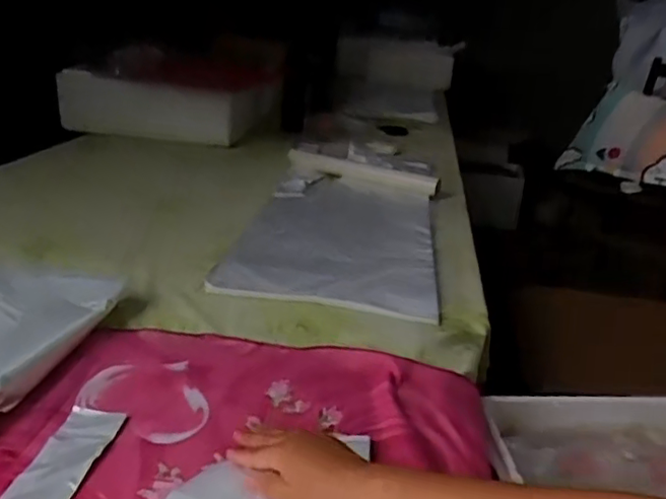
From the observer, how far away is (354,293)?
0.81 m

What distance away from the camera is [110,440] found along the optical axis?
551 mm

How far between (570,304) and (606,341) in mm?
119

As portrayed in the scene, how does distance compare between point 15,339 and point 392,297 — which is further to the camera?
point 392,297

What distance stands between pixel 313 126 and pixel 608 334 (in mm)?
837

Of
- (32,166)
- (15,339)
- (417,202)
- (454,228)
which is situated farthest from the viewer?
(417,202)

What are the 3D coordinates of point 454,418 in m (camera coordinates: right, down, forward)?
(0.117, 0.163, 0.603)

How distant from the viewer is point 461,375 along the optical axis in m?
0.68

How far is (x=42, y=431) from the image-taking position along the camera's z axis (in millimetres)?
552

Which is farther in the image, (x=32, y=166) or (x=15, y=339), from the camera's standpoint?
(x=32, y=166)

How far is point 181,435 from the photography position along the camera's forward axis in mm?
564

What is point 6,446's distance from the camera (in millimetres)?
530

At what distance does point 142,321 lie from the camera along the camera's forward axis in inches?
28.47

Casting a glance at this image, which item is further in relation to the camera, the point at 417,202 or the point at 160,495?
the point at 417,202

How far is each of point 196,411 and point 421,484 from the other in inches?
10.11

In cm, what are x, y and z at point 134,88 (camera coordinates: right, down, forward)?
(-43.9, -35.6, 138.2)

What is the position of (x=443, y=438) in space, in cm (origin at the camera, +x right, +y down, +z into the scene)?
(10.2, 17.5, 57.8)

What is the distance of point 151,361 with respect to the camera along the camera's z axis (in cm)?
64.7

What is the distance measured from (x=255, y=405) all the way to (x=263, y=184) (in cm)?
65.5

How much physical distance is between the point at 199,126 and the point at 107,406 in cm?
100.0

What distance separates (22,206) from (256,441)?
0.61 meters

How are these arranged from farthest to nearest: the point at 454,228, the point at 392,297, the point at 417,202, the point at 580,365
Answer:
the point at 580,365 > the point at 417,202 > the point at 454,228 > the point at 392,297

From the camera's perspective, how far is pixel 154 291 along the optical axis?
77.2cm
